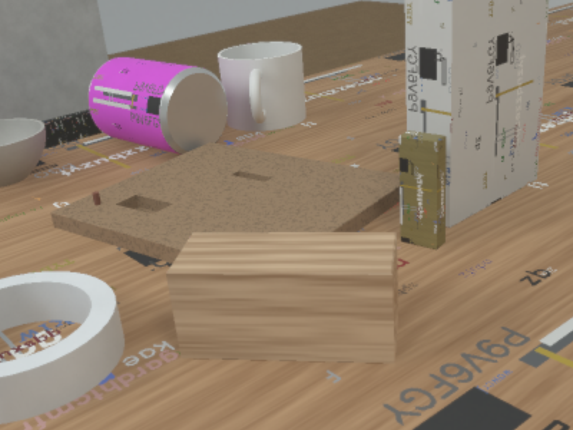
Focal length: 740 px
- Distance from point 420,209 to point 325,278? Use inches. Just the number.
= 5.1
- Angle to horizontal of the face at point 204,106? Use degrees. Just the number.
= 90
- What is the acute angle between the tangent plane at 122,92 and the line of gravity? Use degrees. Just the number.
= 31
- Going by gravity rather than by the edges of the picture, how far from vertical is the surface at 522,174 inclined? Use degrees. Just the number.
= 0
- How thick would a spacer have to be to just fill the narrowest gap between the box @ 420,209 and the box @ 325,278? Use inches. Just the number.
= 3.0
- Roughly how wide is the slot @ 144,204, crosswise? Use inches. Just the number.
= 0.8
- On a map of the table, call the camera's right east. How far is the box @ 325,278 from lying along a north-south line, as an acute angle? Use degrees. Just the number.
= 78
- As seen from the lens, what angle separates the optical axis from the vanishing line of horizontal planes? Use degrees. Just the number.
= 23
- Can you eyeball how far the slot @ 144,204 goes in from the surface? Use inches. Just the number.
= 0.4
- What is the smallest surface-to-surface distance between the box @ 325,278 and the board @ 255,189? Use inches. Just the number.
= 0.9
